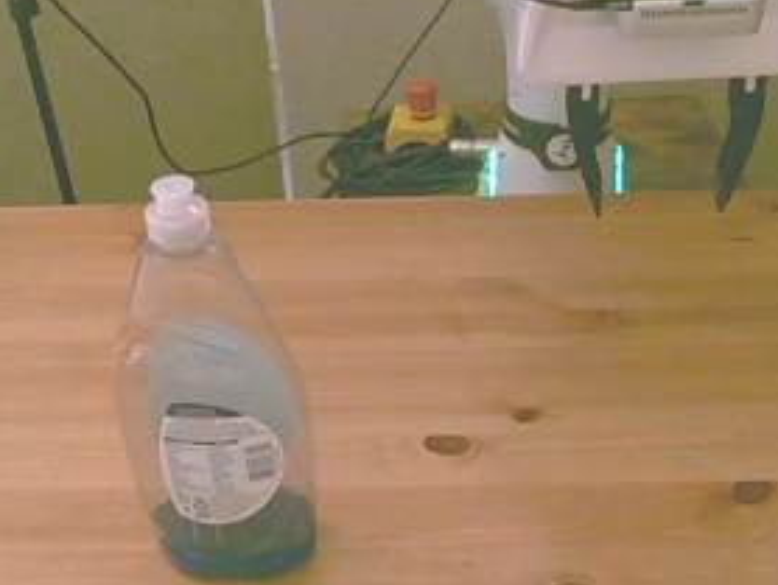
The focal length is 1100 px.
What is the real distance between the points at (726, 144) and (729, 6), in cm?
9.5
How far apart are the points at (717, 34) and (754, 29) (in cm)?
2.3
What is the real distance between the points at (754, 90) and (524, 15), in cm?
16.2
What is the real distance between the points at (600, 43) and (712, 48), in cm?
7.1
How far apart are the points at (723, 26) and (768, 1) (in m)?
0.031
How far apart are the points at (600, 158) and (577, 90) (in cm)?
5.0
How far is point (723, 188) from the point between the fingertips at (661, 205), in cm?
4.3
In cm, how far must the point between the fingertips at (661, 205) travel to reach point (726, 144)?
6.1
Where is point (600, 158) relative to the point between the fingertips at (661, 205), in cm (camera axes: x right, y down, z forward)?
-4.8, -3.0, -2.6
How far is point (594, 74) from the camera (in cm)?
70.9
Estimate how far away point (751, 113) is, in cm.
72.5
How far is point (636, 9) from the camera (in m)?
0.692
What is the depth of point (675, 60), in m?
0.703
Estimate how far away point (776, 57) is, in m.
0.700
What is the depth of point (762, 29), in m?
0.693
